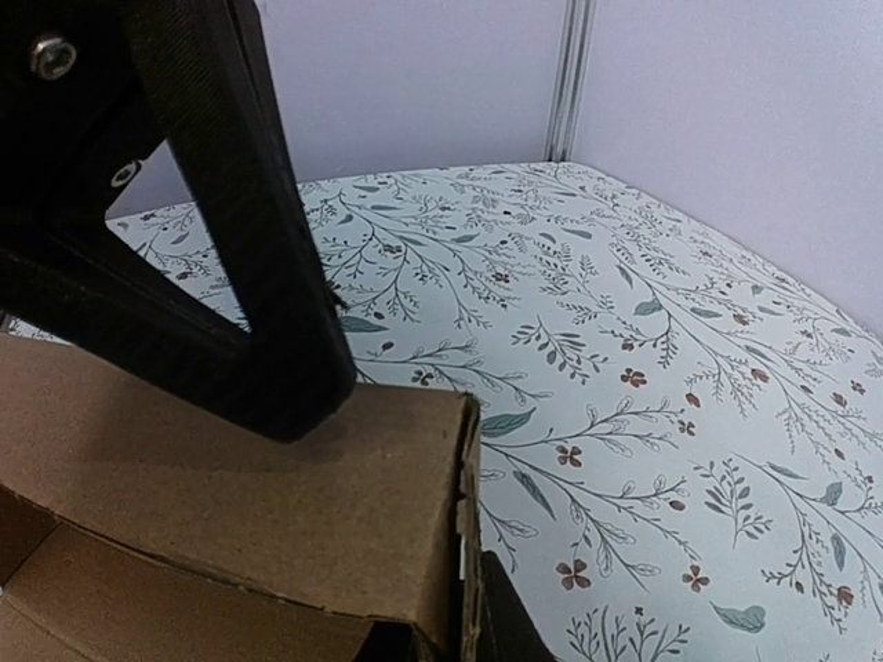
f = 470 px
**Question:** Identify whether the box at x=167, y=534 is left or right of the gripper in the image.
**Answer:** left

